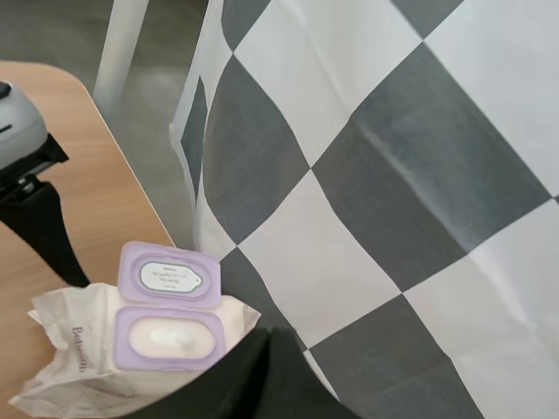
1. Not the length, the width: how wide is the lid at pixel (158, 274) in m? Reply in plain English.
0.108 m or so.
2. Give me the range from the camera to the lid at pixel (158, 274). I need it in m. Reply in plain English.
It's 0.423 m away.
